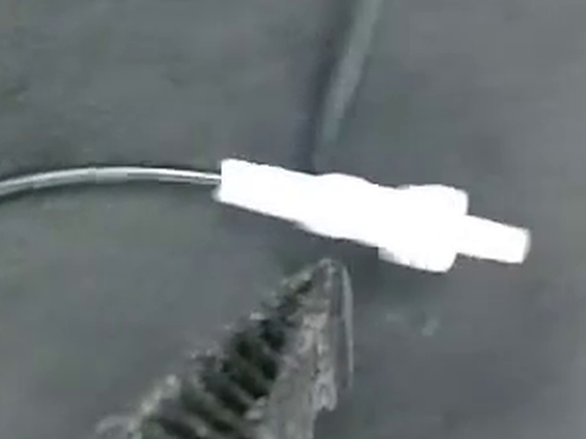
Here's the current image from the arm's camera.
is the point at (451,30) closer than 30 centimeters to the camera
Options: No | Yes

Yes

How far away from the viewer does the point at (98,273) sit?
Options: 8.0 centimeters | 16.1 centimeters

16.1 centimeters

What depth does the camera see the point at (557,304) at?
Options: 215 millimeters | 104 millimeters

215 millimeters

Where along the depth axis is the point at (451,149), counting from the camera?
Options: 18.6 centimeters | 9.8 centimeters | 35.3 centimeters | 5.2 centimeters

18.6 centimeters

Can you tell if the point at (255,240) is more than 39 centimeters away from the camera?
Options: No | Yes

No

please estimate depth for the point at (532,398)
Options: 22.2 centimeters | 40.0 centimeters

22.2 centimeters

